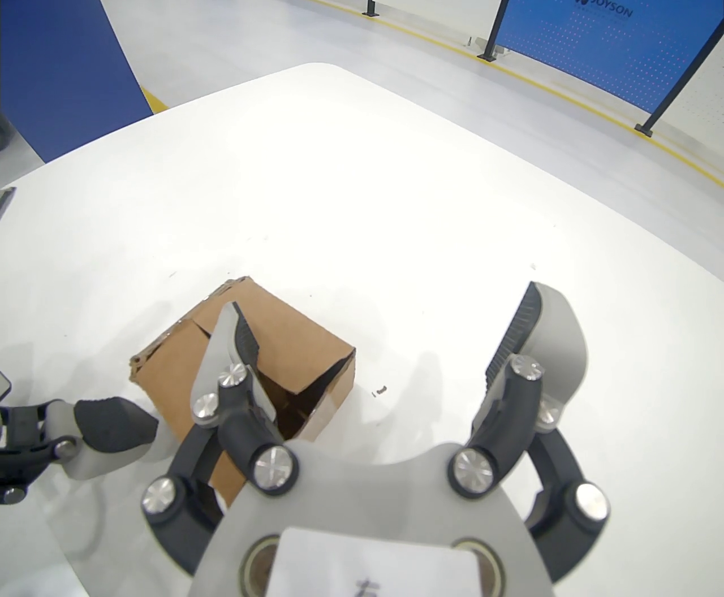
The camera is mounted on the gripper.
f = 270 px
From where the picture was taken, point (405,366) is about 9 inches away.
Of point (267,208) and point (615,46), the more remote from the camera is point (615,46).
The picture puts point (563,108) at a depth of 81 inches.
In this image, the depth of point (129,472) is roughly 6 inches.
